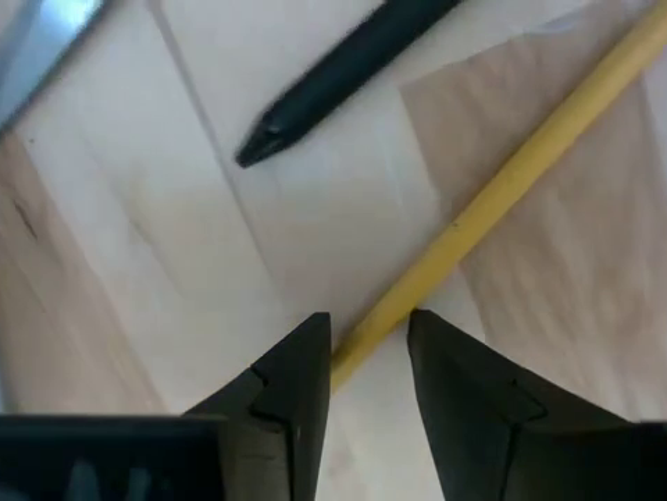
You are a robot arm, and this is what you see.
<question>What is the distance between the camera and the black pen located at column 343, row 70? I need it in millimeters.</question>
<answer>Approximately 91 mm.</answer>
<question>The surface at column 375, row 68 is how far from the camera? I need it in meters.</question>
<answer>It's about 0.091 m away.</answer>
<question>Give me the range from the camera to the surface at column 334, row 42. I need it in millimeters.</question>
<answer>The camera is 93 mm from the surface at column 334, row 42.</answer>
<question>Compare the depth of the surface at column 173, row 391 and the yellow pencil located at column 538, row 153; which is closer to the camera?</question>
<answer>The yellow pencil located at column 538, row 153, it seems.</answer>
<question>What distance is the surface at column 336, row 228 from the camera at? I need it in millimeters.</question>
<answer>That's 104 mm.</answer>
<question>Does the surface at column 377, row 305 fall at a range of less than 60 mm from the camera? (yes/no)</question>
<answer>No</answer>
